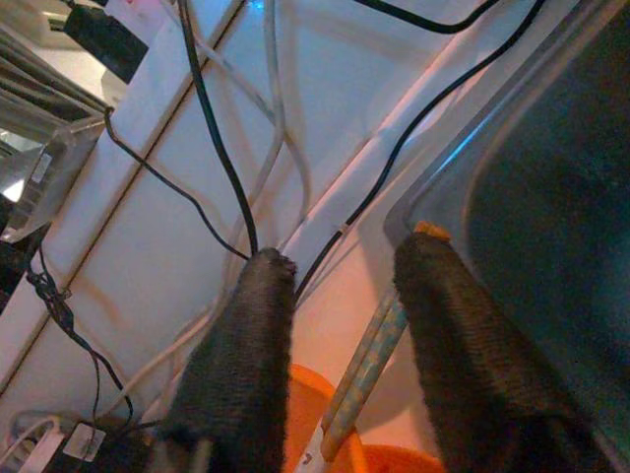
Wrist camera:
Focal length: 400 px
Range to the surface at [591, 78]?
The surface at [591, 78] sits about 26.9 cm away.
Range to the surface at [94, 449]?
The surface at [94, 449] sits about 45.3 cm away.
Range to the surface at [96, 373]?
The surface at [96, 373] sits about 47.0 cm away.
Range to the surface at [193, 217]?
The surface at [193, 217] sits about 37.5 cm away.
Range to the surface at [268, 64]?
The surface at [268, 64] sits about 28.8 cm away.
